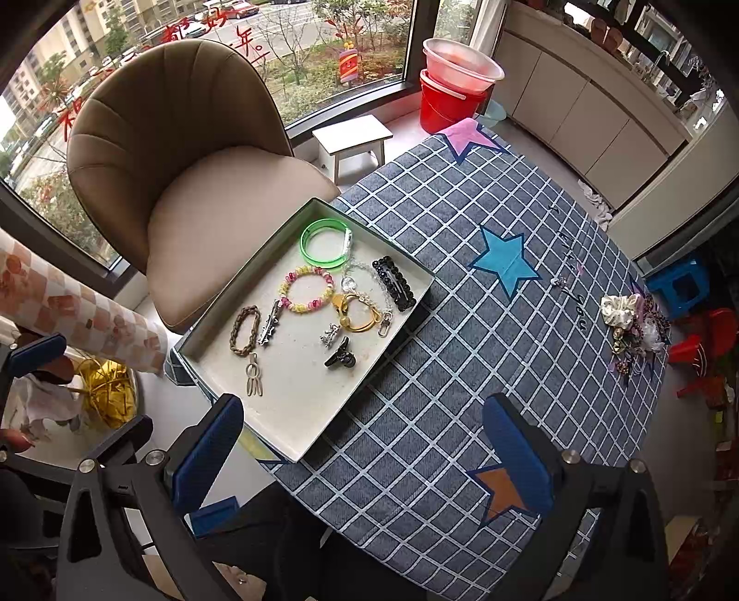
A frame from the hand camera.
When the spot at (499, 334) and the spot at (497, 107) are compared by camera distance, the farther is the spot at (497, 107).
Comparing the spot at (426, 321) and the spot at (488, 414), the more distant object is the spot at (426, 321).
The distance from the spot at (499, 334) to the spot at (488, 414) is three hundred seven millimetres.
Of the spot at (385, 514) and the spot at (348, 79), the one with the larger depth is the spot at (348, 79).
As far as I can tell, the spot at (412, 315) is three hundred eighty millimetres from the camera.
